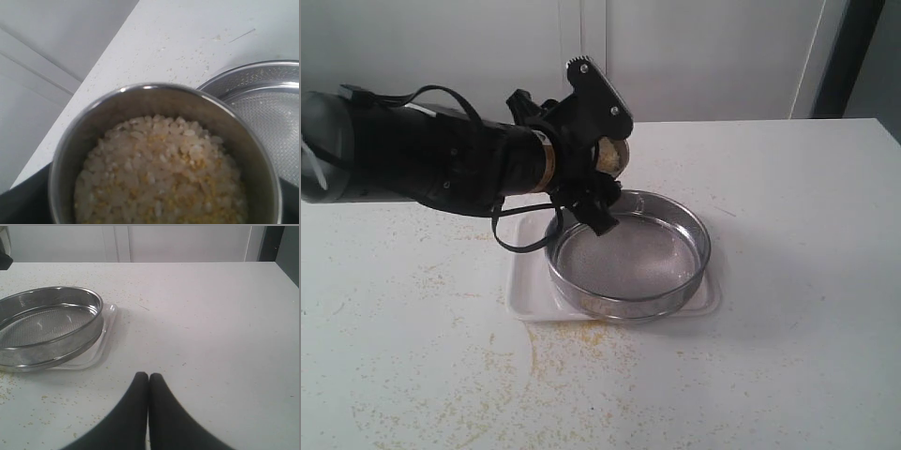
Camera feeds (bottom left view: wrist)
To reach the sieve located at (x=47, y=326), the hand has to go left.
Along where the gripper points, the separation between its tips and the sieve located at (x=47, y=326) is 0.322 metres.
